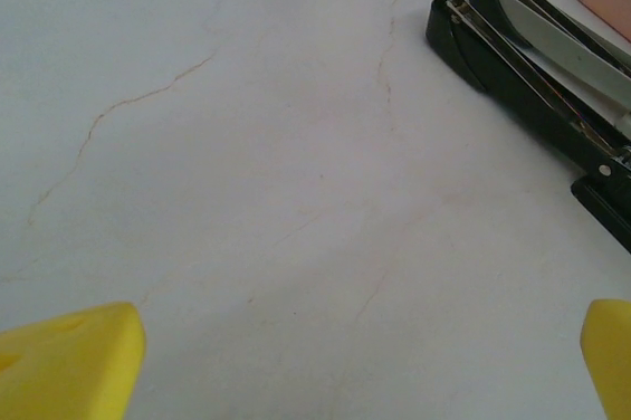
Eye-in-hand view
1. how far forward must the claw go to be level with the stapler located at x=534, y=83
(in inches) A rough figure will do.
7 inches
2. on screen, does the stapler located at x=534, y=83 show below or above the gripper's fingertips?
above
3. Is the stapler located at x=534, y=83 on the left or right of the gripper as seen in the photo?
right
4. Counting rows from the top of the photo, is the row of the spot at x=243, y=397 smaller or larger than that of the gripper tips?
larger
